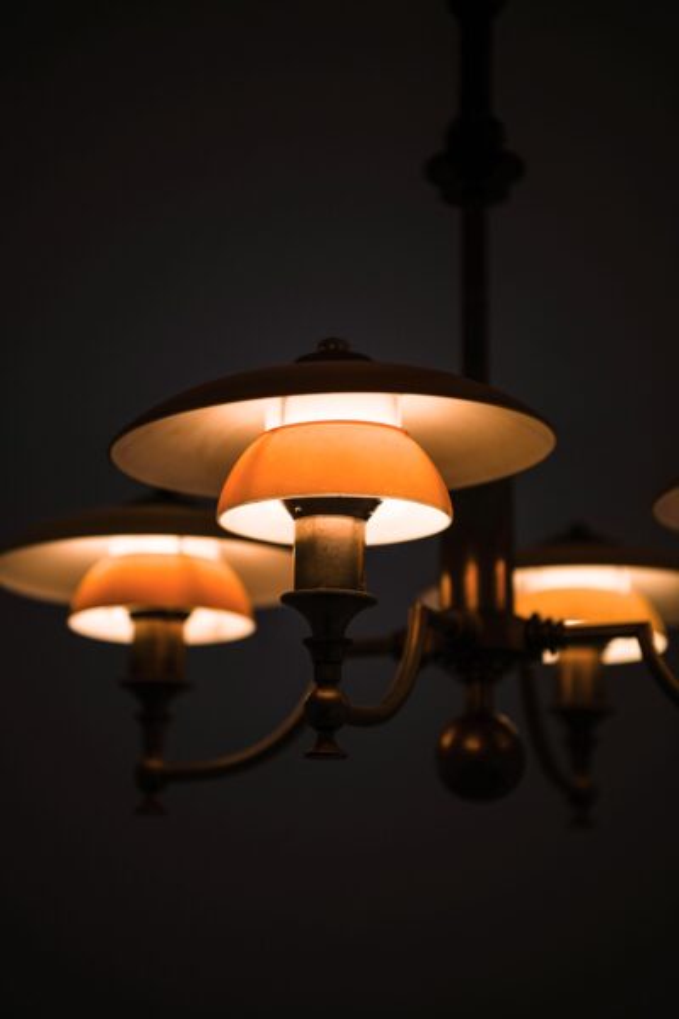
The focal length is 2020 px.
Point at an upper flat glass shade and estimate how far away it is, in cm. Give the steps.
Position in the image: (257, 401)
Edges: (114, 442), (538, 418)
Span in pixels = √((538 - 114)² + (442 - 418)²) = 425 px
Actual span ≈ 19.7 cm
Distance = focal length × actual span / span in pixels = 2020 × 19.7 / 425 = 93.6 cm
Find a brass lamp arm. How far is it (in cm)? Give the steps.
Position in the image: (226, 761)
Edges: (140, 785), (303, 727)
Span in pixels = √((303 - 140)² + (785 - 727)²) = 173 px
Actual span ≈ 9.8 cm
Distance = focal length × actual span / span in pixels = 2020 × 9.8 / 173 = 114.4 cm
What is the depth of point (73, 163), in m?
1.535
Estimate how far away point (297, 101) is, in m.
1.513
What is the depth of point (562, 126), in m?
1.515
